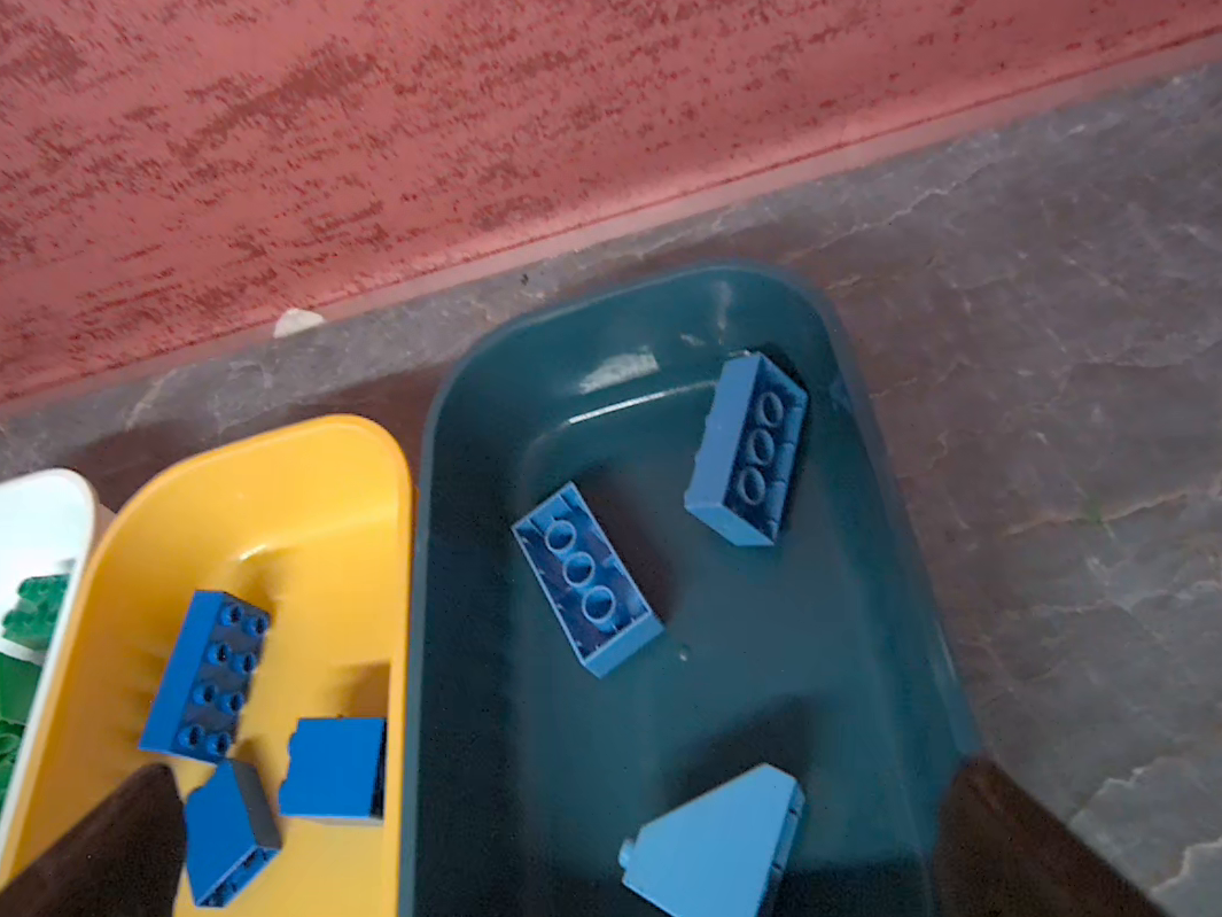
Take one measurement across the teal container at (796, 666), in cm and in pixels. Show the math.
True size ≈ 16.4 cm
Edge pixels: (408, 677), (953, 670)
Size in the image = √((953 - 408)² + (677 - 670)²) = 545 px
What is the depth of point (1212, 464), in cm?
26.5
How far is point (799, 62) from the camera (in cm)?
38.1
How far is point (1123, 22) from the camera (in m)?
0.371
